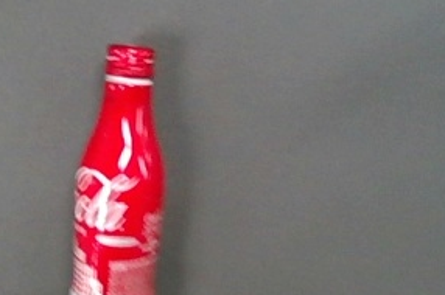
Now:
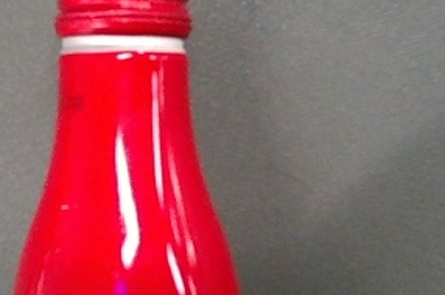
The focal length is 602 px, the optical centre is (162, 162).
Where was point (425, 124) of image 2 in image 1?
[244, 113]
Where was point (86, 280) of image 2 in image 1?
[112, 159]
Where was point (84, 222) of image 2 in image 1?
[112, 141]
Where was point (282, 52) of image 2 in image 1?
[189, 79]
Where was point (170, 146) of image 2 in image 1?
[144, 118]
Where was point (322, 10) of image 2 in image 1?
[206, 63]
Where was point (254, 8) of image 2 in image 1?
[179, 60]
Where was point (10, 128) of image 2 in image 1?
[74, 101]
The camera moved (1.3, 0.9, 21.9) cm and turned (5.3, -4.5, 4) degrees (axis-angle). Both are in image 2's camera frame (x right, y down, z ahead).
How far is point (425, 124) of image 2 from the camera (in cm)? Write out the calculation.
Same point in image 1: (244, 113)
Lens distortion: small
Without the rotation = (244, 113) rotated by (-5.3, 4.5, -4) degrees = (291, 161)
Disparity in x = 291 - 425 = -134 px
Pixels from centre = 291 - 162 = 129 px
Depth = (focal length * move right - pixels from centre * move ahead) / disparity = (602 * 1.3 - 129 * 21.9) / (-134) = (782.6 - 2825.1) / (-134) = -2042.5 / (-134) = 15.2 cm
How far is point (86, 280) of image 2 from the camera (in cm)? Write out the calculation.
Same point in image 1: (112, 159)
Lens distortion: small
Without the rotation = (112, 159) rotated by (-5.3, 4.5, -4) degrees = (161, 217)
Disparity in x = 161 - 86 = 75 px
Pixels from centre = 161 - 162 = -1 px
Depth = (focal length * move right - pixels from centre * move ahead) / disparity = (602 * 1.3 - (-1) * 21.9) / 75 = (782.6 - (-21.9)) / 75 = 804.5 / 75 = 10.7 cm
